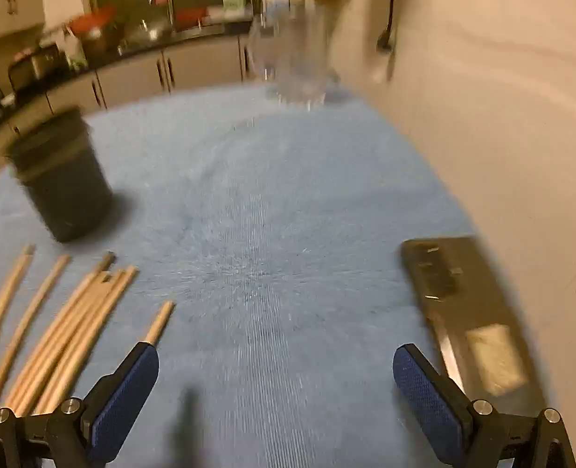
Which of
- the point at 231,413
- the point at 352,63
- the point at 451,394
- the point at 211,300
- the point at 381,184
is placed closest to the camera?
the point at 451,394

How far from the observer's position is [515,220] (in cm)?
27.8

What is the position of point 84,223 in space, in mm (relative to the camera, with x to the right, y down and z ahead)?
(-185, -15, 215)

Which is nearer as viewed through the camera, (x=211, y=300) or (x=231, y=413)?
(x=231, y=413)

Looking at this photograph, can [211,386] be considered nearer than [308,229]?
Yes

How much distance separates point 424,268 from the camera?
0.172m

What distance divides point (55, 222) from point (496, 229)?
507 mm

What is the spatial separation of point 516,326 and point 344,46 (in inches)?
35.90

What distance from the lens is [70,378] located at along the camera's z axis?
0.387 feet

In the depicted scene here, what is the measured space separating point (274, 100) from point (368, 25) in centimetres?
42.4

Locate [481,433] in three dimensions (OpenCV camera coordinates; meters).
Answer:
(0.052, 0.050, 0.048)

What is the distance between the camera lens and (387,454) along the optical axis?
0.330ft

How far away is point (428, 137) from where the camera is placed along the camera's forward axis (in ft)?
1.505

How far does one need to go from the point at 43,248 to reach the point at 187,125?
0.245m

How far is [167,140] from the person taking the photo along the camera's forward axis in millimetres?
329

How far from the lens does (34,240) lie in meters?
0.204

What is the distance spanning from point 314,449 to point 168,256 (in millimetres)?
154

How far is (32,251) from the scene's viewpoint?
0.634 ft

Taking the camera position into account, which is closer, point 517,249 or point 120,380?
point 120,380

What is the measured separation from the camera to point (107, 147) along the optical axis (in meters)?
0.333

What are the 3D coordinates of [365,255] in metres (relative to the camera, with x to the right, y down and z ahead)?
(0.053, 0.014, 0.193)

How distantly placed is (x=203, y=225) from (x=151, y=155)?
15.7 cm

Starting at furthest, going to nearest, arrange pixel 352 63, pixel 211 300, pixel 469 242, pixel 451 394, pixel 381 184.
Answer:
pixel 352 63, pixel 381 184, pixel 469 242, pixel 211 300, pixel 451 394
